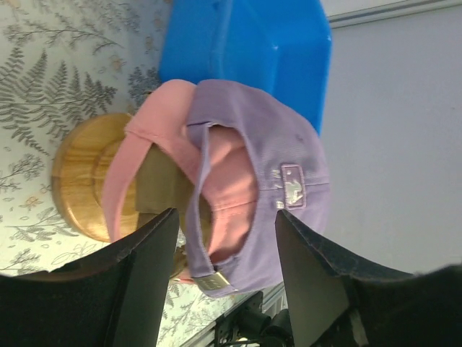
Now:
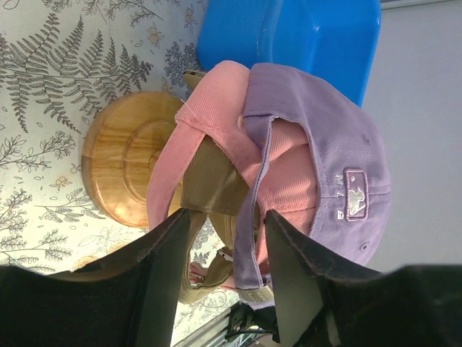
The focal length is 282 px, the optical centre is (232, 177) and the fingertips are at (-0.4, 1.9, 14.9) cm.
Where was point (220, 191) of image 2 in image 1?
[172, 193]
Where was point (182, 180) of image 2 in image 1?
[134, 184]
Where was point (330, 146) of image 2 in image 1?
[266, 145]
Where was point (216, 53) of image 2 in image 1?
[177, 75]
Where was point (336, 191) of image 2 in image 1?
[274, 184]
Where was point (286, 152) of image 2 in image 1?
[226, 154]
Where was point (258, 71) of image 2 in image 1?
[202, 86]
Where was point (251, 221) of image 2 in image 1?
[197, 215]
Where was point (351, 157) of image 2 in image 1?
[286, 154]
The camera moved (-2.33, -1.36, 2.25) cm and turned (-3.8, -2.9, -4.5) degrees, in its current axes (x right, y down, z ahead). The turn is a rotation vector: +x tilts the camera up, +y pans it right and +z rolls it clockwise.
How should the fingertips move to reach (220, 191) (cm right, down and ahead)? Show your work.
Same point in image 1: (172, 193)
Lens distortion: small
Without the rotation = (172, 193) rotated by (3.8, 2.9, 4.5) degrees = (186, 170)
Disparity in x = 186 - 220 = -34 px
Pixels from centre = 186 - 232 = -46 px
Depth = (focal length * move right - pixels from centre * move ahead) / disparity = (282 * (-2.33) - (-46) * 2.25) / (-34) = (-657.06 - (-103.5)) / (-34) = -553.56 / (-34) = 16.3 cm
Right of the camera = (x - centre x) * depth / focal length = (220 - 232) * 16.3 / 282 = -0.7 cm
Down from the camera = (y - centre y) * depth / focal length = (191 - 177) * 16.3 / 282 = 0.8 cm
Offset = (right, down, depth) - fingertips = (-0.7, 0.8, 16.3) - (-0.4, 1.9, 14.9) = (-0.3, -1.1, 1.4) cm
Would closing now pinch that exact spot? no
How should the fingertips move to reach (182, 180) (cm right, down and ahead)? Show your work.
Same point in image 1: (134, 184)
Lens distortion: small
Without the rotation = (134, 184) rotated by (3.8, 2.9, 4.5) degrees = (150, 158)
Disparity in x = 150 - 182 = -32 px
Pixels from centre = 150 - 232 = -82 px
Depth = (focal length * move right - pixels from centre * move ahead) / disparity = (282 * (-2.33) - (-82) * 2.25) / (-32) = (-657.06 - (-184.5)) / (-32) = -472.56 / (-32) = 14.8 cm
Right of the camera = (x - centre x) * depth / focal length = (182 - 232) * 14.8 / 282 = -2.6 cm
Down from the camera = (y - centre y) * depth / focal length = (180 - 177) * 14.8 / 282 = 0.2 cm
Offset = (right, down, depth) - fingertips = (-2.6, 0.2, 14.8) - (-0.4, 1.9, 14.9) = (-2.2, -1.7, -0.1) cm
Would closing now pinch that exact spot? maybe
